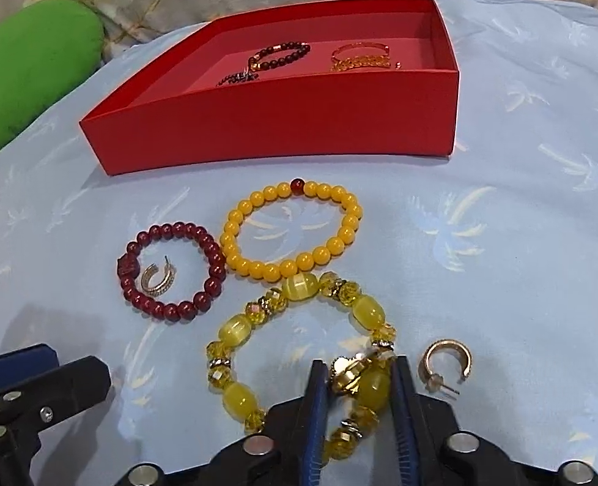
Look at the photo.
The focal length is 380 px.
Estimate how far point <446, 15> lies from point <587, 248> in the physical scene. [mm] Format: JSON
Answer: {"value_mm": 349}
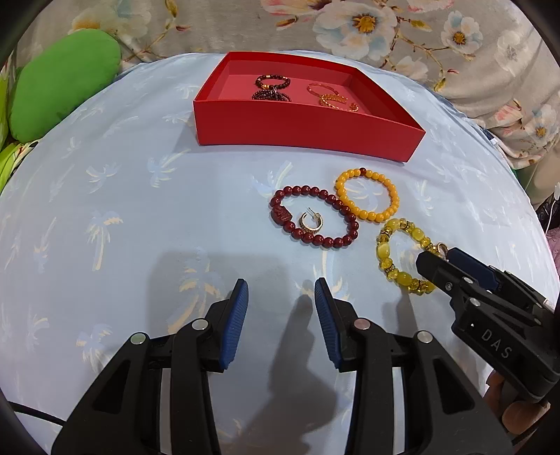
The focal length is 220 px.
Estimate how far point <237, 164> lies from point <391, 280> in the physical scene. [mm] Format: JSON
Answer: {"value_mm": 160}
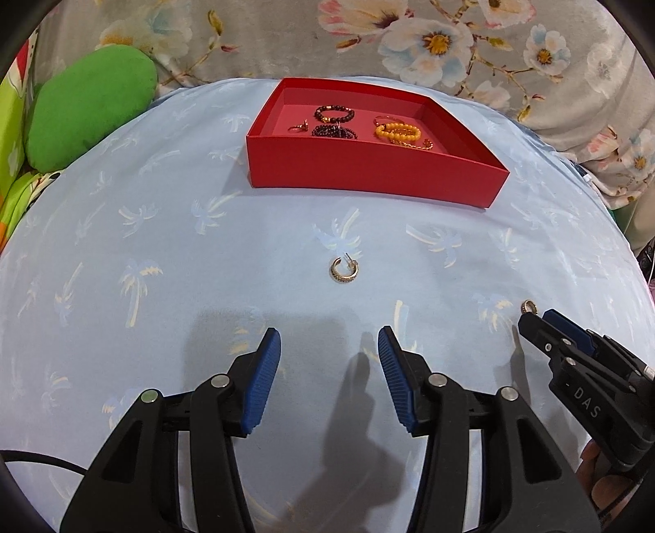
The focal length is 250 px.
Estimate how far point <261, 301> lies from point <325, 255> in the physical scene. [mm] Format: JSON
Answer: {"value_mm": 53}
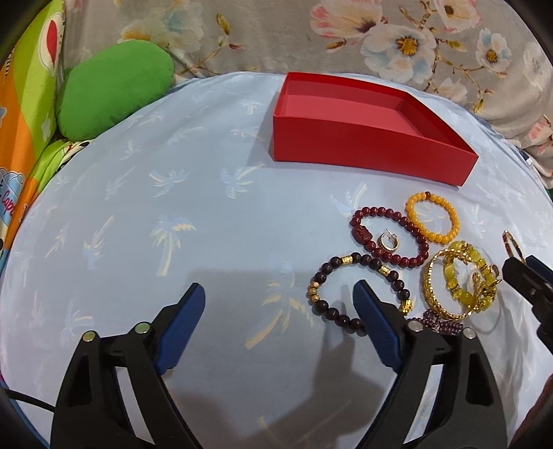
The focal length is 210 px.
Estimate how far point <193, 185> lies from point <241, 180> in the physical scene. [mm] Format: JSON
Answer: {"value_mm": 47}
